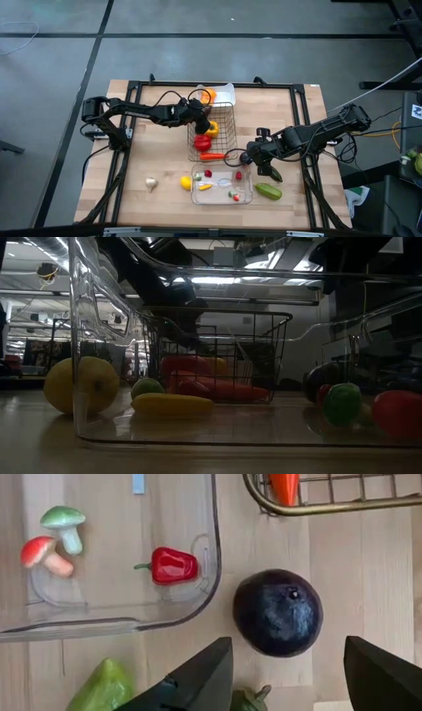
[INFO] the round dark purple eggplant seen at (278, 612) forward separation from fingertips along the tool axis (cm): 10.9
